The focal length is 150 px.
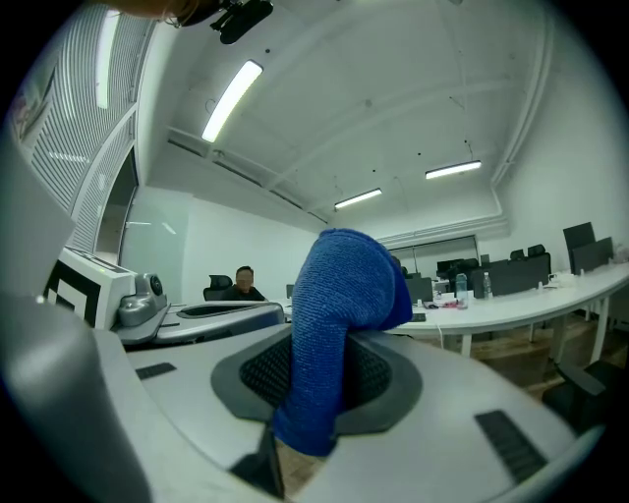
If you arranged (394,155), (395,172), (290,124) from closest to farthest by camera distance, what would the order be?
(290,124) → (394,155) → (395,172)

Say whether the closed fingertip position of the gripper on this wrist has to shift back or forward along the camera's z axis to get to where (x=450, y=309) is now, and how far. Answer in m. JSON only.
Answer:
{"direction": "forward", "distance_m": 0.725}

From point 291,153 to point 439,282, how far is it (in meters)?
4.26

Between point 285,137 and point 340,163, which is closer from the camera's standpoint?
point 285,137

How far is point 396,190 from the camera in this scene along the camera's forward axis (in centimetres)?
367.5

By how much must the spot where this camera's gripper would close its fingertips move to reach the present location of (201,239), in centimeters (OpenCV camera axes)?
(-199.5, -27.7, 208.7)

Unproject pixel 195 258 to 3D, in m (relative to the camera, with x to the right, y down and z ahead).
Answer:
(-2.035, 0.113, 2.061)

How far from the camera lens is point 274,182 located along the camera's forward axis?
323.2cm

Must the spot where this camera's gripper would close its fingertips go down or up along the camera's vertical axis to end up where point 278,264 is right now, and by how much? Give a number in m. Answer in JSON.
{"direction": "down", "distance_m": 0.242}

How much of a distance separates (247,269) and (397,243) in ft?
13.41

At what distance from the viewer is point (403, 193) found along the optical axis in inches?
148.64

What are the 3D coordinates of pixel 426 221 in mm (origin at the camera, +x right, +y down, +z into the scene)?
(2938, -829, 3460)

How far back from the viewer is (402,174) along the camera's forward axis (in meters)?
2.96

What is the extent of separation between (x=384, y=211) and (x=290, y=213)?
2.81m

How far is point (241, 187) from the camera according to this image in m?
2.99

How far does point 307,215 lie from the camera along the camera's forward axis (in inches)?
183.44

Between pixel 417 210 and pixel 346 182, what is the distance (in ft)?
6.98

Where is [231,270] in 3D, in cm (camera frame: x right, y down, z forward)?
(-158.5, 34.3, 250.6)

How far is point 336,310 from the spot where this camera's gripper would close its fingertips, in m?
0.04

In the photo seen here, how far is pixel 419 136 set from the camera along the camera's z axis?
6.518ft

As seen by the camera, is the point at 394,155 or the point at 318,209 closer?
the point at 394,155

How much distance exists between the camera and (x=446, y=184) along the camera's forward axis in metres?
2.98

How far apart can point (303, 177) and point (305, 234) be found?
5.336 ft

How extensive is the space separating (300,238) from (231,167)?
246.8 centimetres

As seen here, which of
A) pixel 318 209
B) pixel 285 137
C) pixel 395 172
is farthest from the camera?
pixel 318 209

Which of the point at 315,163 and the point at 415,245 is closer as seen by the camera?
the point at 315,163

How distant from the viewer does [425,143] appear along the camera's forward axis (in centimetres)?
213.4
